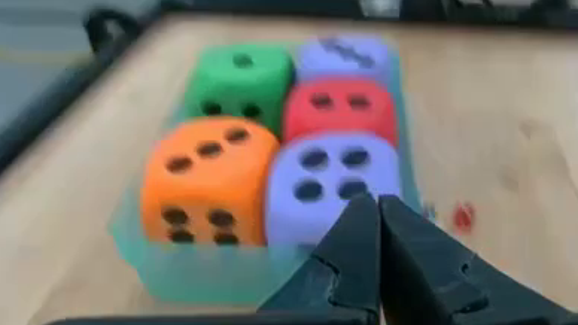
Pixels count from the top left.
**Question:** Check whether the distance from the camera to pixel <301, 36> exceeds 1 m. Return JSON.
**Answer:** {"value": false}

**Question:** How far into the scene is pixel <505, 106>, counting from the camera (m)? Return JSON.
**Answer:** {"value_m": 0.481}

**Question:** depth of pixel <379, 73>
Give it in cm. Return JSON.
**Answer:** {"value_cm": 38.9}

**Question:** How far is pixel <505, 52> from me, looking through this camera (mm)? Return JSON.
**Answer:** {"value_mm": 571}

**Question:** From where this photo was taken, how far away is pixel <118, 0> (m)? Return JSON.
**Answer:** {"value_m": 3.056}

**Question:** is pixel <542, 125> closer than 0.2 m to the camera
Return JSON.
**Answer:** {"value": false}

